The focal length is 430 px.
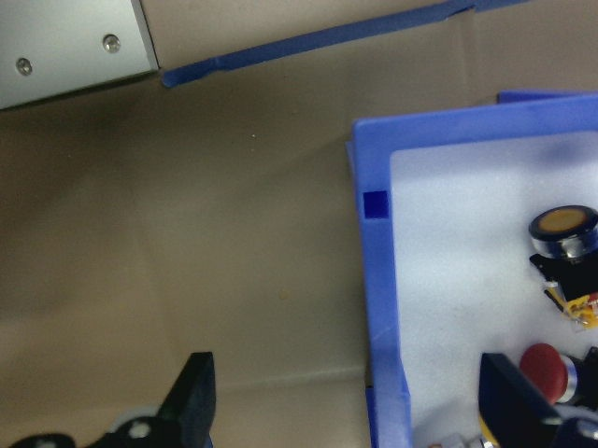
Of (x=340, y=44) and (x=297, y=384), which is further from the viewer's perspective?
(x=297, y=384)

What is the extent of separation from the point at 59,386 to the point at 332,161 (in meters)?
0.28

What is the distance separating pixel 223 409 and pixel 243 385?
2.9 cm

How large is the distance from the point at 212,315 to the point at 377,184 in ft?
0.70

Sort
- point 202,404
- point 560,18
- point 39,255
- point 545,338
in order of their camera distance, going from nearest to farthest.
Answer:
point 202,404 → point 560,18 → point 545,338 → point 39,255

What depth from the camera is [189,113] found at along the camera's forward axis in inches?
11.13

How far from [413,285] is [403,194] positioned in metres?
0.06

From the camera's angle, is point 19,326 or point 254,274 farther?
point 19,326

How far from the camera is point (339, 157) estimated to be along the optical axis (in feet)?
0.93

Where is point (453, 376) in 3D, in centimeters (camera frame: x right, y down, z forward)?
(10.3, 10.4, 29.5)

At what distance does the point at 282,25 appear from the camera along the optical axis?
0.26 metres

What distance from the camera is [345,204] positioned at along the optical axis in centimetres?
29.3

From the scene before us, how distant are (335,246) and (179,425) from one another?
0.670 ft

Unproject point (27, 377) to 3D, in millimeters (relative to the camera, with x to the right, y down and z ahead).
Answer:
(-224, 125, 350)

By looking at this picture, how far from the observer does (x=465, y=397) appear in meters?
0.30

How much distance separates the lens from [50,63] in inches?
10.68

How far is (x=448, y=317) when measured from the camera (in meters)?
0.28

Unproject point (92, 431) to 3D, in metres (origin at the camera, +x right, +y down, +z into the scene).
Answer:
(-0.177, 0.174, 0.361)

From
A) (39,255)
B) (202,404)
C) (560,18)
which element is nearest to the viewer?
(202,404)

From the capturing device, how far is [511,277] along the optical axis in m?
0.27

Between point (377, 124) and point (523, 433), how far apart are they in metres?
0.10

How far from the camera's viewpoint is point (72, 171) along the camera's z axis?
0.30m

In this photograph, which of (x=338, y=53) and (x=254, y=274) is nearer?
(x=338, y=53)
